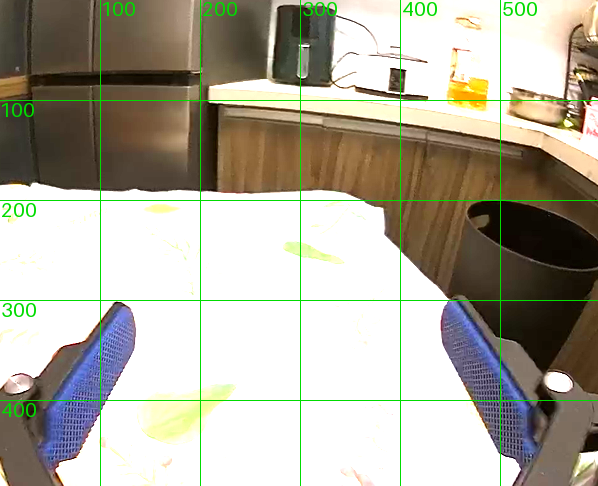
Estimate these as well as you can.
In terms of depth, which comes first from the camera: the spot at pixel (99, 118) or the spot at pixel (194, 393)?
spot at pixel (194, 393)
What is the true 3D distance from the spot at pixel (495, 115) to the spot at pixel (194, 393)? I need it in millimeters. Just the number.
1197
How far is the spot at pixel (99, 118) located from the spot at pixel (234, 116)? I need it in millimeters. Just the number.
429
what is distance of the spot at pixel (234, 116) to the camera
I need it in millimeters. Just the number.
1066
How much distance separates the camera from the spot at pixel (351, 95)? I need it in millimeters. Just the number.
1036
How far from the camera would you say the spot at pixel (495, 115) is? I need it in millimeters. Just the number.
1075
